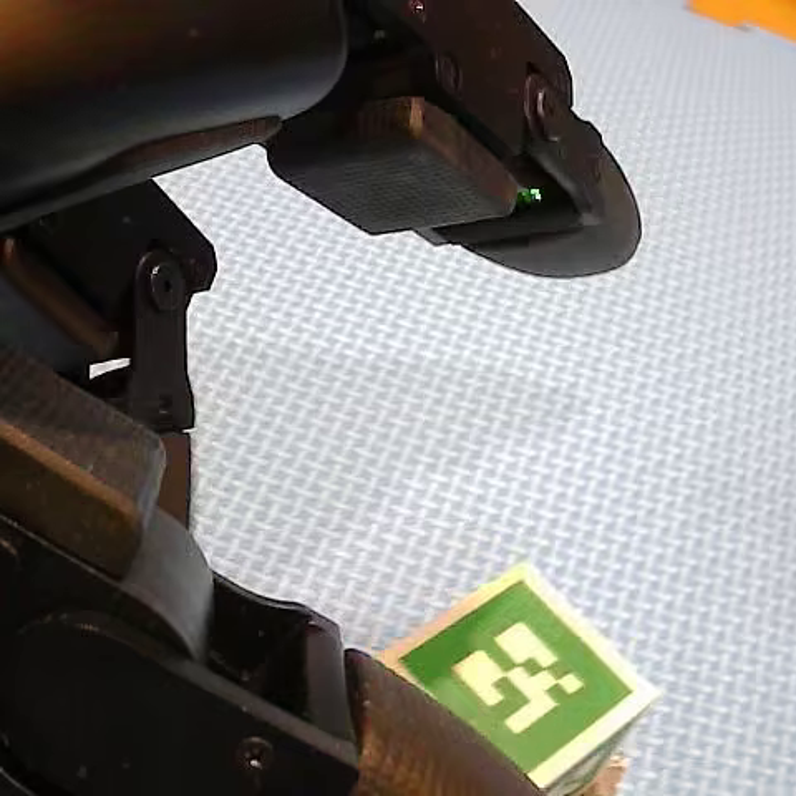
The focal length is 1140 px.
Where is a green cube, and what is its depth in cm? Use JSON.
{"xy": [509, 659], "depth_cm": 17.3}
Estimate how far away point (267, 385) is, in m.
0.247
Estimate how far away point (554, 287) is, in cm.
28.8
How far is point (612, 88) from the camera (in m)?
0.372
